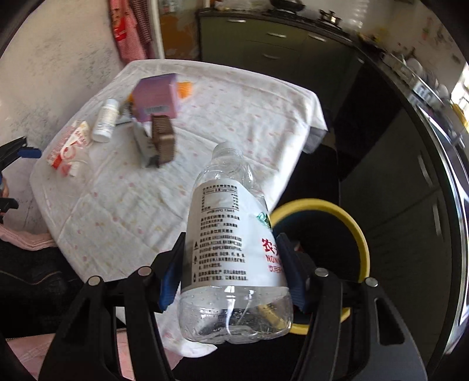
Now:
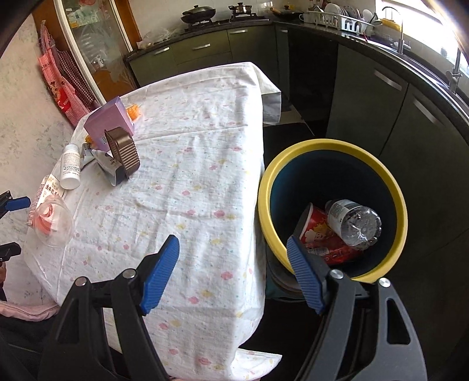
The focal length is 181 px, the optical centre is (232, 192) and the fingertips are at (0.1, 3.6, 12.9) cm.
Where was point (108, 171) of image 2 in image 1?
[141, 151]
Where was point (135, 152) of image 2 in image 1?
[174, 150]
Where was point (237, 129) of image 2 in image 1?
[269, 171]
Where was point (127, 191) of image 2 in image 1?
[154, 179]
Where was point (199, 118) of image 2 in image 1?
[243, 137]
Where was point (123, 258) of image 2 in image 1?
[134, 238]
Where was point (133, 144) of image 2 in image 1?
[174, 142]
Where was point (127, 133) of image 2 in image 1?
[171, 130]
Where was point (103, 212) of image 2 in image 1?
[126, 187]
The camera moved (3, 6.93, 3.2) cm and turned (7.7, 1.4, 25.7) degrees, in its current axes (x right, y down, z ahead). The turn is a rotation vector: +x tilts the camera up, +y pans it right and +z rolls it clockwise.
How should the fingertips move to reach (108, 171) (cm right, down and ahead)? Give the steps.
Match in image 1: (141, 151)
Lens distortion: too large to triangulate
Depth by eye ~ 22.2 cm
Right of the camera ~ -18.6 cm
Down from the camera ~ -3.1 cm
From the fingertips = (right, down, depth) - fingertips = (-18.6, -3.1, 22.2) - (0.1, 3.6, 12.9) = (-18.7, -6.7, 9.3) cm
Between the fingers? no
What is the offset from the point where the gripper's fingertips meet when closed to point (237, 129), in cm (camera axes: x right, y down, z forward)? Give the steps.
Match in image 1: (269, 171)
Lens distortion: small
Without the rotation = (269, 171) rotated by (-7.7, -1.4, -25.7) degrees = (257, 182)
Disparity in y = 182 - 129 = 53 px
Pixels from centre = 182 - 192 = -10 px
Depth = (focal length * move down - pixels from centre * move ahead) / disparity = (181 * 6.93 - (-10) * 3.2) / 53 = (1254.33 - (-32)) / 53 = 1286.33 / 53 = 24.3 cm
Right of the camera ~ 0.7 cm
Down from the camera ~ -8.8 cm
From the fingertips = (right, down, depth) - fingertips = (0.7, -8.8, 24.3) - (0.1, 3.6, 12.9) = (0.6, -12.4, 11.4) cm
Between the fingers? no
